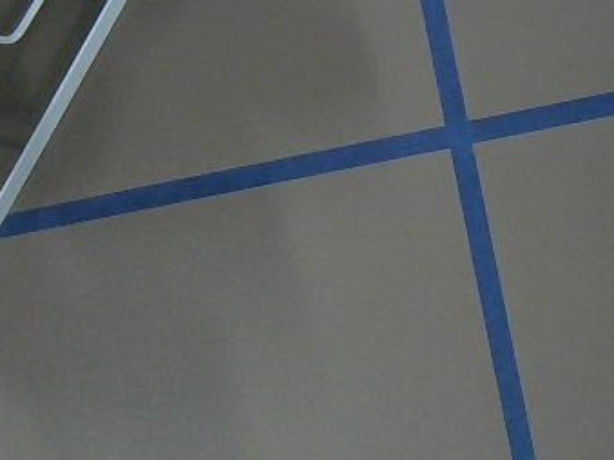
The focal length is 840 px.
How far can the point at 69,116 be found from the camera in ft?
1.255

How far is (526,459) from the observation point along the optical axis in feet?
1.196

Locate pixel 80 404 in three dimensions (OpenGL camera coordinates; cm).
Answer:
(-9.8, -7.6, -39.2)

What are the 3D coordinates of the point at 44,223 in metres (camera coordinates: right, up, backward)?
(-0.115, 0.003, -0.388)

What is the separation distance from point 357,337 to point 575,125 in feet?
0.432

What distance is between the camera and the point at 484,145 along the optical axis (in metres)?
0.357

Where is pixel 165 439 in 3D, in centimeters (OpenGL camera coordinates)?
(-6.1, -9.1, -38.7)

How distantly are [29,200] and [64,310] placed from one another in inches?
2.01

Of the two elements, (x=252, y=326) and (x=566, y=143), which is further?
(x=252, y=326)

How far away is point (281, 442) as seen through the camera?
1.247 ft

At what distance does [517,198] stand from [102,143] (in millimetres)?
183

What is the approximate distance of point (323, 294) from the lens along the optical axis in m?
0.372

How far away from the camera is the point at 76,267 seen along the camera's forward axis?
38.7 centimetres

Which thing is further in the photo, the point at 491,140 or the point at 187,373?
the point at 187,373

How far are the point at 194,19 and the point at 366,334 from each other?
15.7cm

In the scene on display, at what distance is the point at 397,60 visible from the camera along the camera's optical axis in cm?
35.9

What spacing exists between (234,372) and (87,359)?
0.065m

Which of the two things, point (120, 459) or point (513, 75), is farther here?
point (120, 459)

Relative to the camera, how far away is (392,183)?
364 mm

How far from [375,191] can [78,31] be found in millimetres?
147

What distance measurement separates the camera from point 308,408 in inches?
14.84
